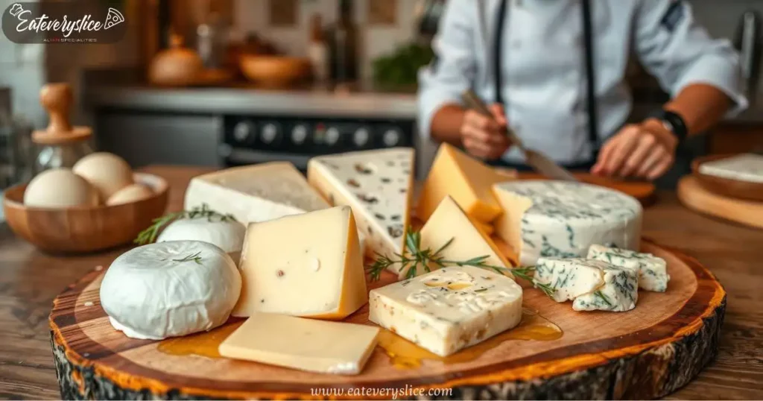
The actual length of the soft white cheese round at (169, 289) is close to 91 mm.
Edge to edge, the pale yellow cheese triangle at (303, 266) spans 84 mm.
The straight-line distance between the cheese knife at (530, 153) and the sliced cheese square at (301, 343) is 472 mm.
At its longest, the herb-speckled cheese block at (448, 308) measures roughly 102 mm.
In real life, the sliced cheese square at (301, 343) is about 93 mm long.
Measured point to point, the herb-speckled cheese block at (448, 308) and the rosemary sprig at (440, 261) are 111 mm apart.
